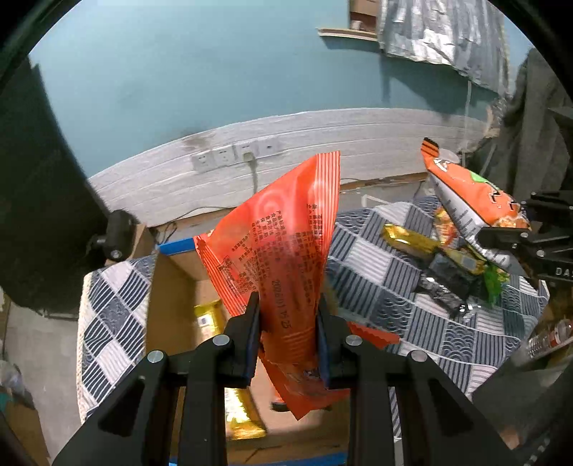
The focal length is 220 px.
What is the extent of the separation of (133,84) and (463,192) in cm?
85.6

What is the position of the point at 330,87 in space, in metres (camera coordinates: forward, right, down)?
(0.626, 0.158, -0.543)

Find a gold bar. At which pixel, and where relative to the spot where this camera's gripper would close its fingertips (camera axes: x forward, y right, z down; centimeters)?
[408, 237], offset (21.3, 21.8, -4.3)

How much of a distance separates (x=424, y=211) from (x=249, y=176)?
0.672m

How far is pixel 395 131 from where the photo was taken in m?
0.801

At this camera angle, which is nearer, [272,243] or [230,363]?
[230,363]

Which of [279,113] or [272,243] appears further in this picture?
[279,113]

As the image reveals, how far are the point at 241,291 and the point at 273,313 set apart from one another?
0.033 meters

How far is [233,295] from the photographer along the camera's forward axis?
12.6 cm

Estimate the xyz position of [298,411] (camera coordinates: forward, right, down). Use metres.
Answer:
(0.120, 0.009, 0.119)

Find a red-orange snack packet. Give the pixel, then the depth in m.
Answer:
[283,244], 0.098 m

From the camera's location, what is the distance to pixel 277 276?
3.84 inches

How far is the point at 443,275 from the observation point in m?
0.294

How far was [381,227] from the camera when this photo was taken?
406mm

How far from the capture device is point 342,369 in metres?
0.067

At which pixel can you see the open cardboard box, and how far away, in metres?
[172, 287], 0.309 metres

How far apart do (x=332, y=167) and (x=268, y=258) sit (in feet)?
0.180

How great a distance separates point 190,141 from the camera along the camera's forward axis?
68.5 cm

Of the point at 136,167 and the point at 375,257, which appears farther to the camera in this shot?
the point at 136,167

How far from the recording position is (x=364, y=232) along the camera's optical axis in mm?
400
